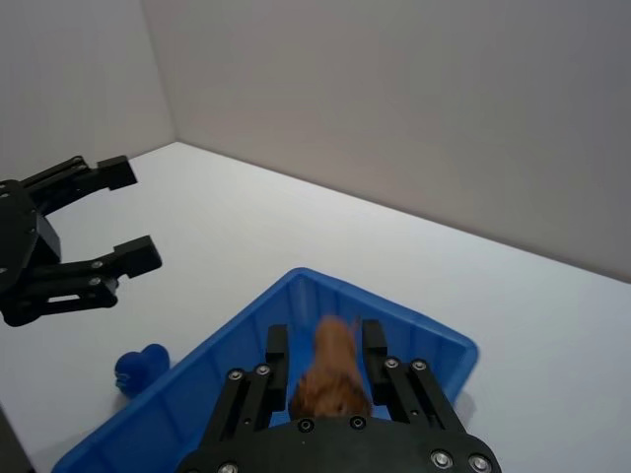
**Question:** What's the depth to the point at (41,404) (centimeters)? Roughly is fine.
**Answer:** Approximately 35 centimeters.

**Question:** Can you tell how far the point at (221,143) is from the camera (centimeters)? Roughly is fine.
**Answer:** Approximately 79 centimeters.

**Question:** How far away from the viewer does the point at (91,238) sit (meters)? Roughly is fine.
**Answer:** Roughly 0.57 meters.

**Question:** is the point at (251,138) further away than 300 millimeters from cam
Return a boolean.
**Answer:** True

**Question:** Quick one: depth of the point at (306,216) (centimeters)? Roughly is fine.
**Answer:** Its depth is about 59 centimeters.

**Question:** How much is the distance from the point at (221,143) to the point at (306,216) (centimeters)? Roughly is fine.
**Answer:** The distance is about 32 centimeters.

